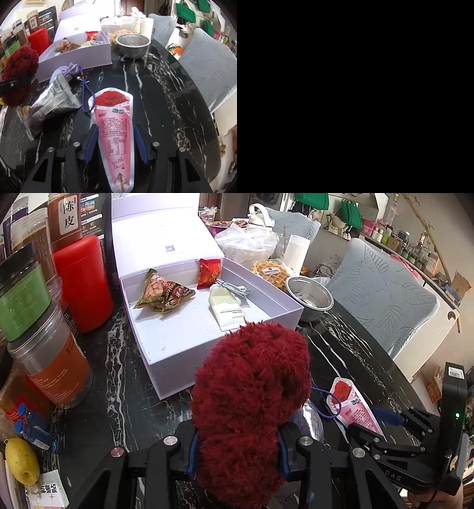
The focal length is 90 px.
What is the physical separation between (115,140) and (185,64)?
0.59 m

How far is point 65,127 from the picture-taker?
0.12 metres

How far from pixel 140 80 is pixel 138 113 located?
0.08 m

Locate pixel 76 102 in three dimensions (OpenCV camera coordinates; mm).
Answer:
(-70, 10, 143)

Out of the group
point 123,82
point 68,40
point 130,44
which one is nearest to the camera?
point 123,82

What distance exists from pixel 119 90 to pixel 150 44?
1.123ft

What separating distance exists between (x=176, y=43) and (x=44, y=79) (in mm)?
2355

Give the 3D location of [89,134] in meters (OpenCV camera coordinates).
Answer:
(-0.031, 0.040, 0.089)

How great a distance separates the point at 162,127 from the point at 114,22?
397mm

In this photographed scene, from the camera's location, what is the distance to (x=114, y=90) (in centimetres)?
16.1

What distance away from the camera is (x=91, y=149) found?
7.6cm

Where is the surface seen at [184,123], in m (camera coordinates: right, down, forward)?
(0.119, 0.045, 0.128)

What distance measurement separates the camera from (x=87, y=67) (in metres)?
0.22

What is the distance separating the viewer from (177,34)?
135.1 cm

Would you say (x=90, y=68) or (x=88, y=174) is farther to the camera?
(x=90, y=68)

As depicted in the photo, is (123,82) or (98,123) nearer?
(98,123)

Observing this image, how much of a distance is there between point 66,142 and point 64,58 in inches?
7.08

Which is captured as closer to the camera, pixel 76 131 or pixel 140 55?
pixel 76 131

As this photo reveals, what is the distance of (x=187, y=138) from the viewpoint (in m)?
0.11

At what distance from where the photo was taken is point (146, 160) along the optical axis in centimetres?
6.0

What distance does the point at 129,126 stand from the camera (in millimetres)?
123

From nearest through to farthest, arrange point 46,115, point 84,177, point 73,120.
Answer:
point 84,177 → point 46,115 → point 73,120

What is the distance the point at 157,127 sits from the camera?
4.99 inches
